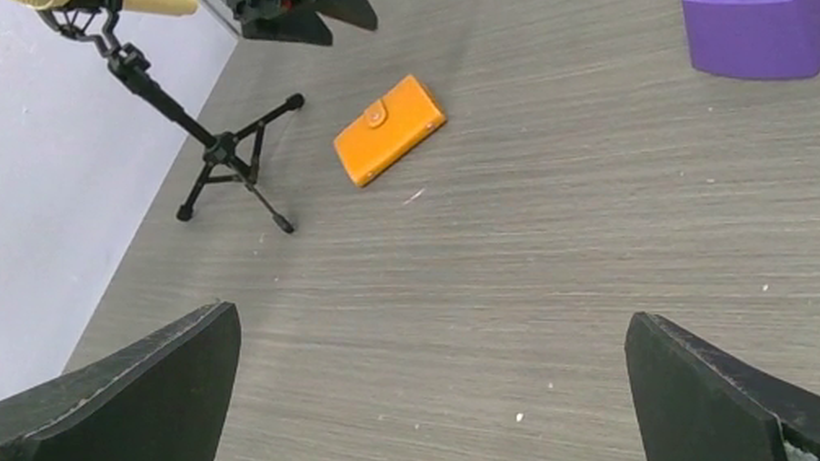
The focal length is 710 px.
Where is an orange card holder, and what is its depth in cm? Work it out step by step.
Pixel: (403, 116)
Edges: (342, 166), (429, 97)
Size in the image = √((429 - 342)² + (166 - 97)²) = 111 px
Physical size ≈ 10.7 cm
Distance = focal length · physical size / size in the image = 710 · 10.7 / 111 = 68.4 cm
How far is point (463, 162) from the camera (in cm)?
62.0
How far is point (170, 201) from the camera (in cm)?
86.3
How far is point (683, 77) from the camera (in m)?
0.54
